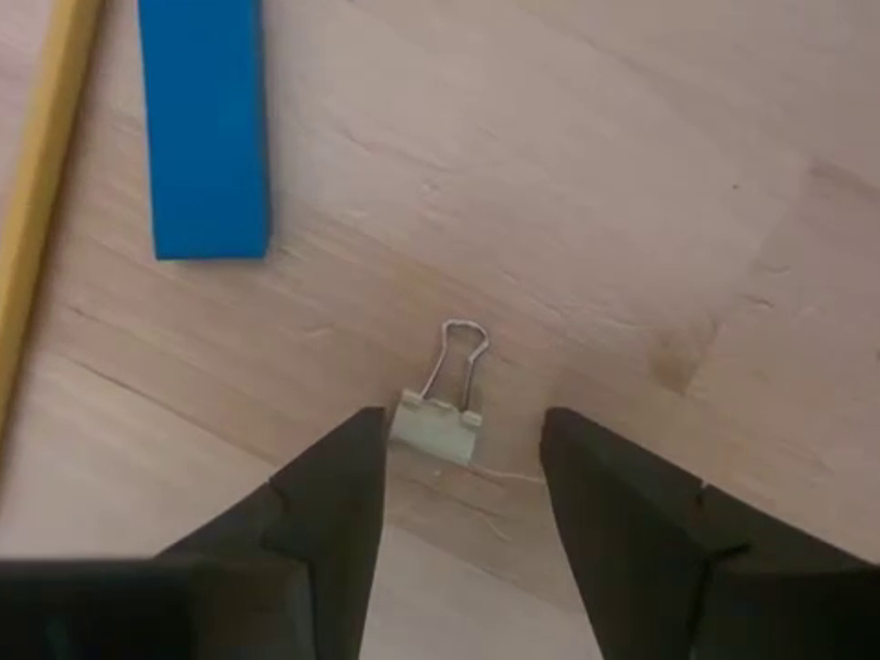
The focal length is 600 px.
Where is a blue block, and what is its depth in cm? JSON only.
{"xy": [202, 118], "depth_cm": 10.2}
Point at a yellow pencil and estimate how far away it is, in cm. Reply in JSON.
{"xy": [15, 275], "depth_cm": 10.8}
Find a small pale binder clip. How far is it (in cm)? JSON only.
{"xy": [439, 424], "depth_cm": 10.9}
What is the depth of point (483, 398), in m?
0.110
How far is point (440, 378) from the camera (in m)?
0.110
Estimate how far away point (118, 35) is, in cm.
10.7
